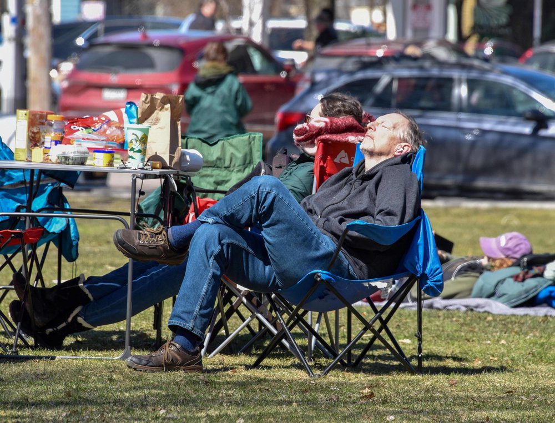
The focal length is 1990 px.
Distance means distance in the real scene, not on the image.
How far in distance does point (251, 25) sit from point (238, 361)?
2649 centimetres

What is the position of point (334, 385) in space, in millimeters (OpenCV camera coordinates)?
(258, 781, 8953)

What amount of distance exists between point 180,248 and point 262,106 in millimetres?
21136

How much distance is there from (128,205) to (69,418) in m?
15.6

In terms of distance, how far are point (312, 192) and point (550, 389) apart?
2029 mm

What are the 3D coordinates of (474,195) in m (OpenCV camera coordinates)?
(2.48, -0.21, 25.09)

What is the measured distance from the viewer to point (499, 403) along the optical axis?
27.3 ft

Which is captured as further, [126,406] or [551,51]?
[551,51]

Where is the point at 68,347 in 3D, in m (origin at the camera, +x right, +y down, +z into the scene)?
(-1.10, 0.71, 10.46)

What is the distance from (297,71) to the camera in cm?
3186

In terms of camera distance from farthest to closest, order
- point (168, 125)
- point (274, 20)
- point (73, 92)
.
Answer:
1. point (274, 20)
2. point (73, 92)
3. point (168, 125)

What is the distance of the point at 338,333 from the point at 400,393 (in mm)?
2378

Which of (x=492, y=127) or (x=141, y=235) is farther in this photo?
(x=492, y=127)

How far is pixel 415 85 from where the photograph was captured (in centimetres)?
2483

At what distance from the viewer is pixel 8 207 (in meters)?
11.4

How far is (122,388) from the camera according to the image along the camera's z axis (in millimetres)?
8391

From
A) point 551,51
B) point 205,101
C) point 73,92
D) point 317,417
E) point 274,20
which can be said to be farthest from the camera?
point 274,20

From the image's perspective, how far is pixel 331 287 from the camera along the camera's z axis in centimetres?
890

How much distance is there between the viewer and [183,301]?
29.0 ft

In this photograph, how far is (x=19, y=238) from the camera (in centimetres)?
945

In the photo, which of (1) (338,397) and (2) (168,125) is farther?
(2) (168,125)

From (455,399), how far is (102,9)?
42.7 metres

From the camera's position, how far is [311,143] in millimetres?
10461
